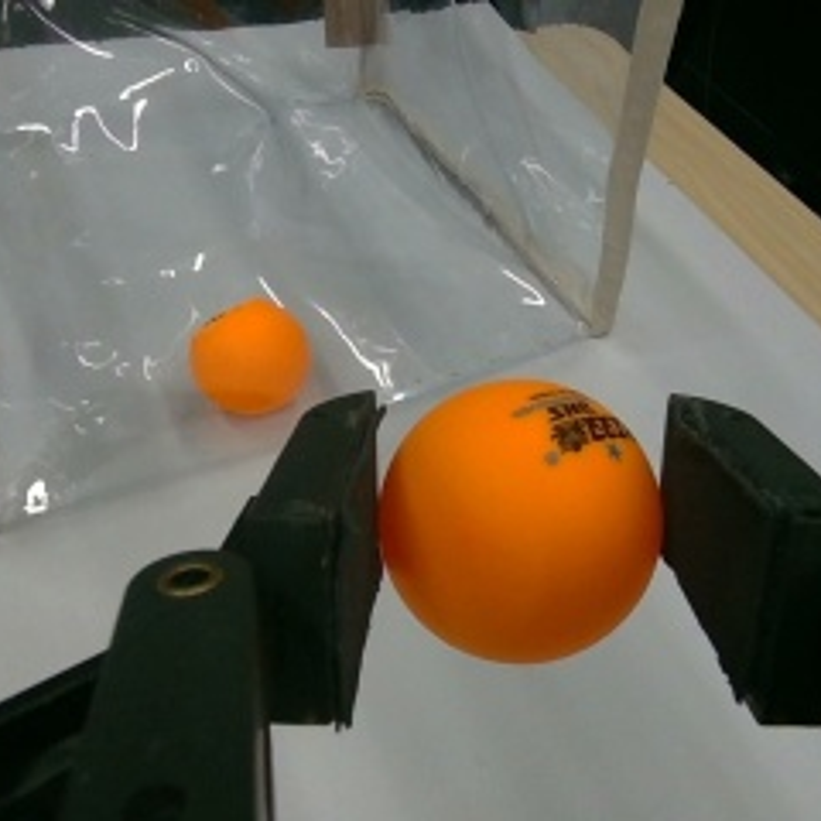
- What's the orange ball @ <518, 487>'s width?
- 0.03 m or so.
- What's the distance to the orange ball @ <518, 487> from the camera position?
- Its depth is about 0.08 m.
